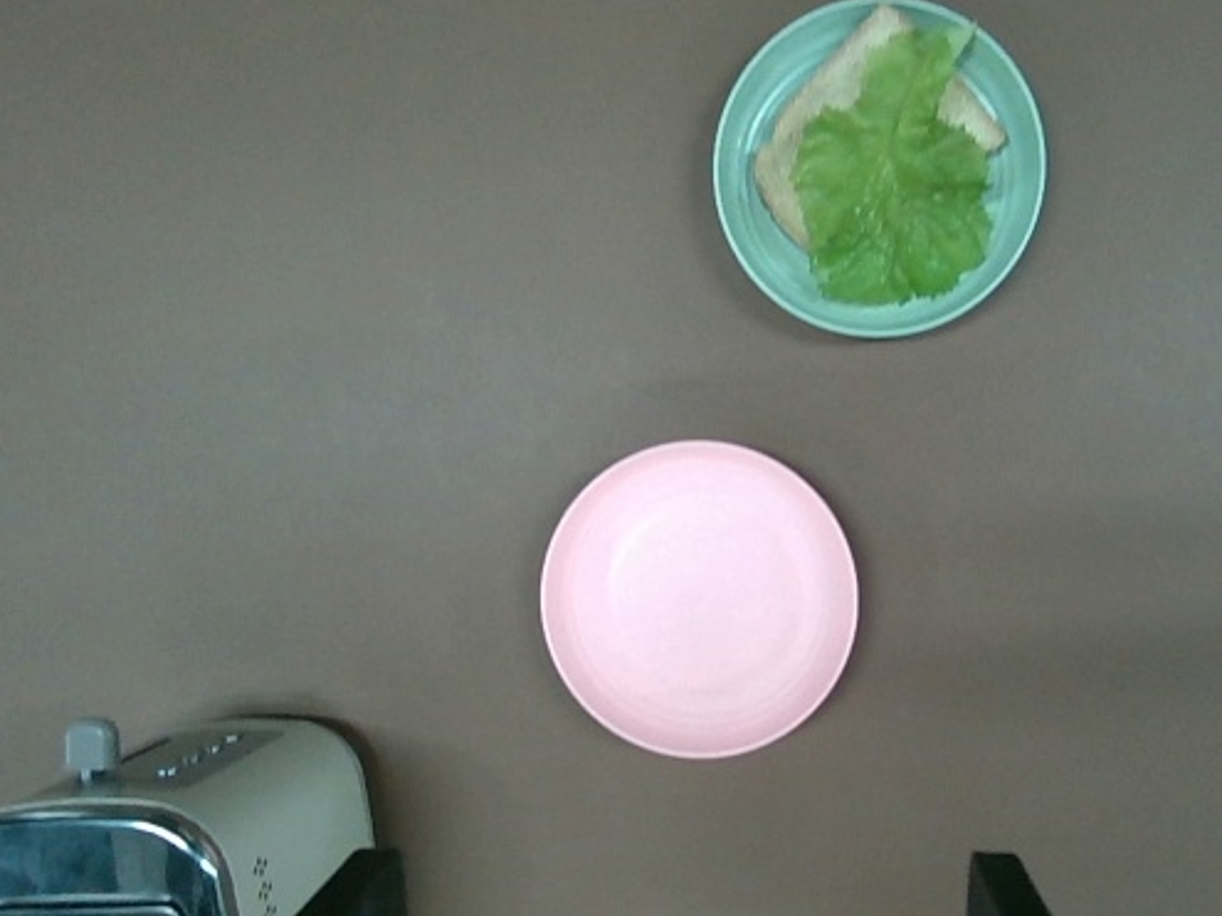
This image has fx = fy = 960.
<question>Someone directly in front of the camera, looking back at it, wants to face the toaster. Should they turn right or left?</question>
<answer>Right.</answer>
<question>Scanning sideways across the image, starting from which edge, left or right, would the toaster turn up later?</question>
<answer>Right.</answer>
